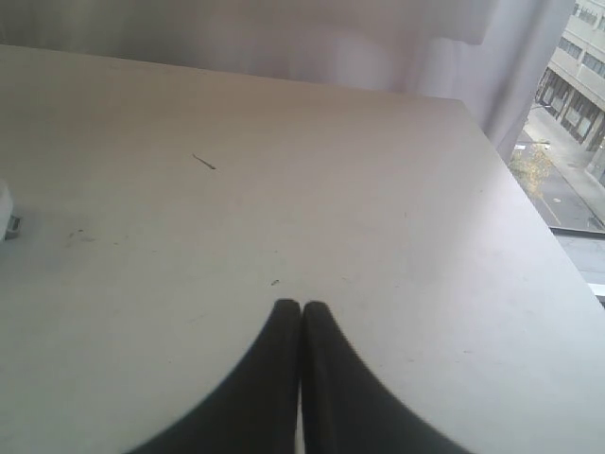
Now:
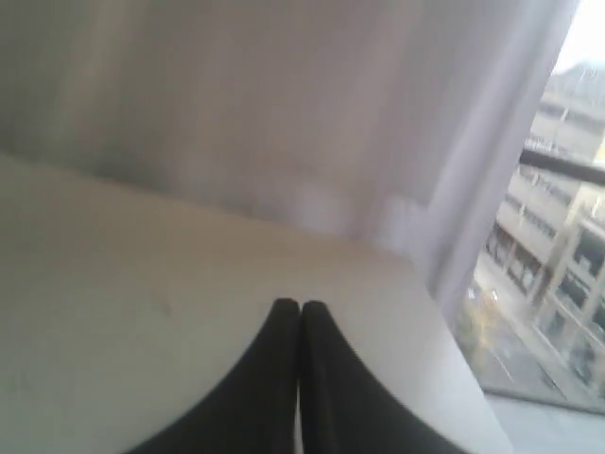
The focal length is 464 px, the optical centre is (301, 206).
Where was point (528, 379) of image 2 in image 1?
[578, 222]
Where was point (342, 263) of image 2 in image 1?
[387, 117]
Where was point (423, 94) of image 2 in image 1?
out of view
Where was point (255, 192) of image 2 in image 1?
[286, 50]
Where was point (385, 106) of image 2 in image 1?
out of view
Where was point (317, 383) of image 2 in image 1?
on the gripper
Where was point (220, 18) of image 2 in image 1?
out of view
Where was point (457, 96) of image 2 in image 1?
out of view
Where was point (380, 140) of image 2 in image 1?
out of view
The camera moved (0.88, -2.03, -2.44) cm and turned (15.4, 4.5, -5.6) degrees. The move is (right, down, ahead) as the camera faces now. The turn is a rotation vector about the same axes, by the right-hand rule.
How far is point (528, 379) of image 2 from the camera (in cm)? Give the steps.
Match in image 1: (578, 222)
Lens distortion: small
Without the rotation = (578, 222) rotated by (-15.4, -4.5, 5.6) degrees = (535, 374)
Shift in x = 535 - 528 = 7 px, too small to triangulate
Estimated depth ~ 162.9 cm
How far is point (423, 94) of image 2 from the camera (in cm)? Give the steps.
Match in image 1: out of view, so can't triangulate
Estimated depth ~ 68.8 cm
